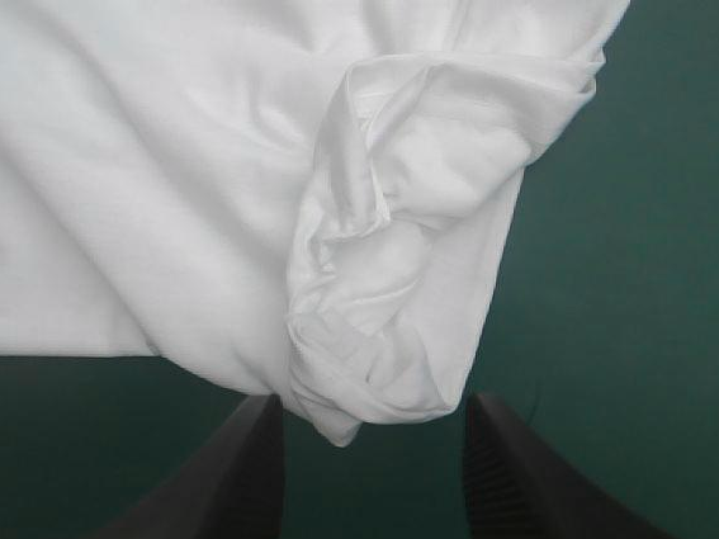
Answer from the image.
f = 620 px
The bunched sleeve located at (375,317) has a depth from the camera of 9.8 inches.
